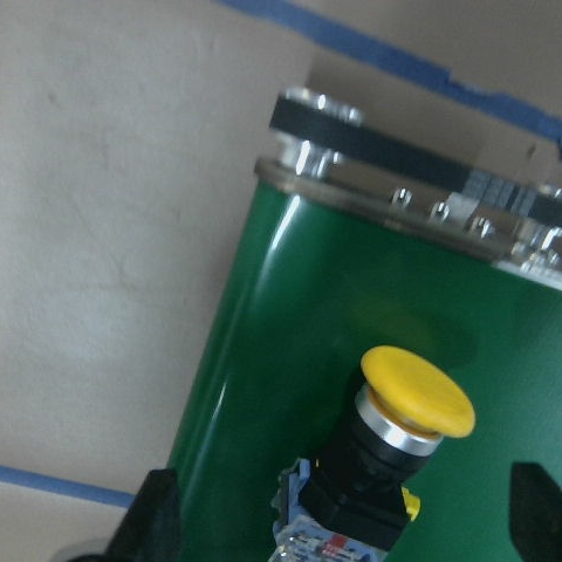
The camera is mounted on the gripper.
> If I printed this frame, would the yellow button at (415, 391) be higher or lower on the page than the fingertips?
higher
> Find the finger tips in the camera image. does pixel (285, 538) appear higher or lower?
lower
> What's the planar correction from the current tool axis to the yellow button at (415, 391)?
right: 2.4 cm, up: 2.3 cm
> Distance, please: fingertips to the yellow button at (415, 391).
3.5 cm
